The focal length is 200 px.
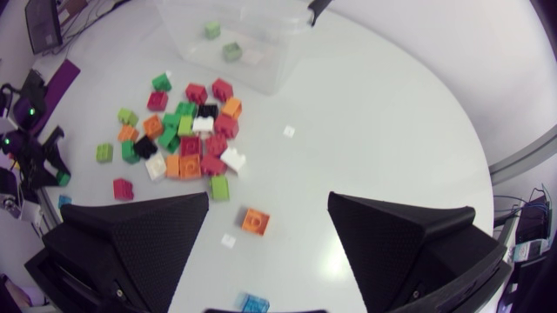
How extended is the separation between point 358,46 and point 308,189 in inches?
15.65

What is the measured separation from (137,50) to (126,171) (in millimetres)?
330

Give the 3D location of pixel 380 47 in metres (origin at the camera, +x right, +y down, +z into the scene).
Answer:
(0.315, -0.284, 0.451)

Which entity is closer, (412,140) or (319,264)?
(319,264)

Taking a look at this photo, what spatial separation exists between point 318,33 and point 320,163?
0.348 m

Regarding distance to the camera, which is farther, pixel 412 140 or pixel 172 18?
pixel 412 140

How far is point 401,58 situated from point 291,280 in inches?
24.13

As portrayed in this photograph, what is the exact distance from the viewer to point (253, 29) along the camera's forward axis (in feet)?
0.700

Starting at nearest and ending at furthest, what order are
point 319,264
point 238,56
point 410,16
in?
point 319,264
point 238,56
point 410,16

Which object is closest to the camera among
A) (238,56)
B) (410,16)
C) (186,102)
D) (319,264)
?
(319,264)

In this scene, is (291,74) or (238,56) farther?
(291,74)

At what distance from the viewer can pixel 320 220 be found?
278 mm

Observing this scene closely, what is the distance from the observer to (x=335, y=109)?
0.353 metres

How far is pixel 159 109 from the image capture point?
316 millimetres

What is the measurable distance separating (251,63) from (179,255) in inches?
10.98

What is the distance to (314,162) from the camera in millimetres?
312

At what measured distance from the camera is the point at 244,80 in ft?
1.126

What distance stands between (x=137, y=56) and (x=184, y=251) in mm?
510

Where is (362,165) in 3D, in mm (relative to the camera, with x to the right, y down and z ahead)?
(159, 33, 316)

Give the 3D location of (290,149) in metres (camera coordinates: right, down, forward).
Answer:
(0.032, 0.006, 0.316)

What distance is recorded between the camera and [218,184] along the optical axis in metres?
0.257

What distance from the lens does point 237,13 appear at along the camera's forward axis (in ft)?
0.621

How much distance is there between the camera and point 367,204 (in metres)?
0.069
